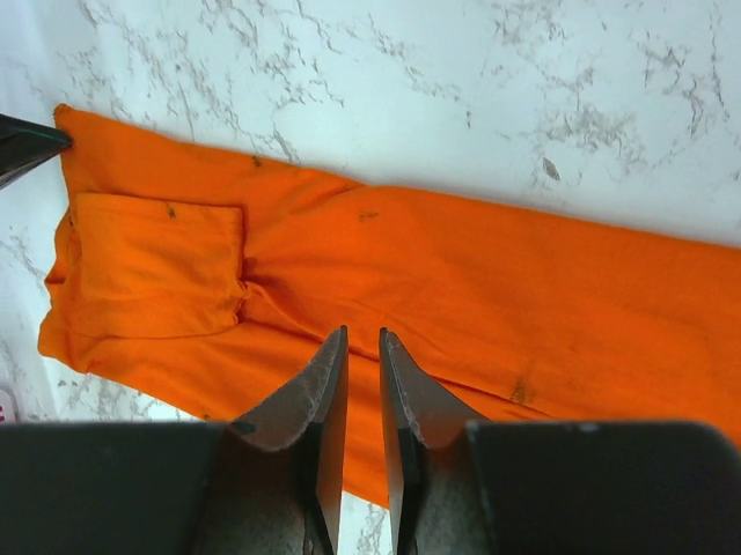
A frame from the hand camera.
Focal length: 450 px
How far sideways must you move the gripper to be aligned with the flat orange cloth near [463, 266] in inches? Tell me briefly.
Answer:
Roughly 2.3 in right for the flat orange cloth.
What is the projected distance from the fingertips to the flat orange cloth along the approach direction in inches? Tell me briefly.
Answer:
Looks like 3.8 in.
